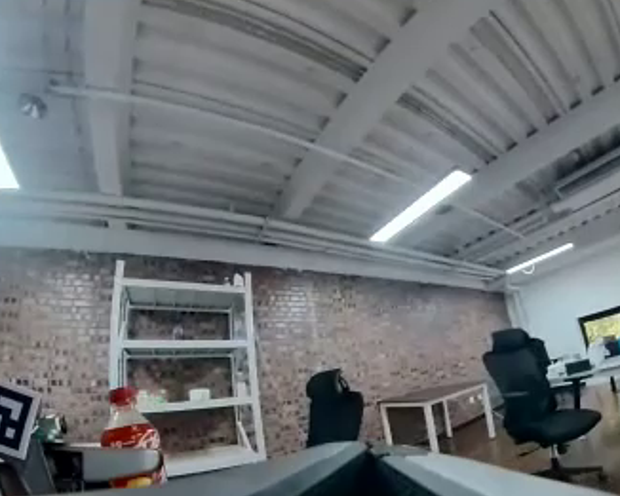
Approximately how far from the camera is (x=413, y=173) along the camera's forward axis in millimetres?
2895

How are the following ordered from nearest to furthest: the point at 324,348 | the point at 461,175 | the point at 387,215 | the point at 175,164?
the point at 461,175 → the point at 175,164 → the point at 324,348 → the point at 387,215

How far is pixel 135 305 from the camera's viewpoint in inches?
94.77

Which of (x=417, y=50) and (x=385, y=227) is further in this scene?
(x=385, y=227)

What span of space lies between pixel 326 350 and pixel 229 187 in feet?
6.601

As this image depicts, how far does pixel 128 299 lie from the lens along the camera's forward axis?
2315mm

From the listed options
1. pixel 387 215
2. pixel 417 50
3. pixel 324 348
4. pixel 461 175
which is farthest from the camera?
pixel 387 215

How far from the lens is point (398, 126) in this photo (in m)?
2.336

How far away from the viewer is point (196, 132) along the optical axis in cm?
228.3

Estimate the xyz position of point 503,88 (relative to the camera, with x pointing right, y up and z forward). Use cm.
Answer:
(145.7, 135.7, 188.8)

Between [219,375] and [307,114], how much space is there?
2.344 metres

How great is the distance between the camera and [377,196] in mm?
3247

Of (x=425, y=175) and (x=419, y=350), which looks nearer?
(x=425, y=175)

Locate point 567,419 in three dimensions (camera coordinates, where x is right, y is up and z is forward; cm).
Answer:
(158.5, -103.0, 113.0)

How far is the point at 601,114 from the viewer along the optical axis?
5.503 feet

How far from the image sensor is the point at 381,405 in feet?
9.536

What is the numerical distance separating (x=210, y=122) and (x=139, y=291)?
1.380 metres

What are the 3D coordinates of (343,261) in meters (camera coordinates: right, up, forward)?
(0.426, -0.167, 3.726)

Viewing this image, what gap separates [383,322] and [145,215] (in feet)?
9.686

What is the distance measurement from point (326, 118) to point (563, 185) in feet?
9.246

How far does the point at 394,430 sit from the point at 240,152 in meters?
3.458

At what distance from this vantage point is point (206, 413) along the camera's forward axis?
2281 millimetres
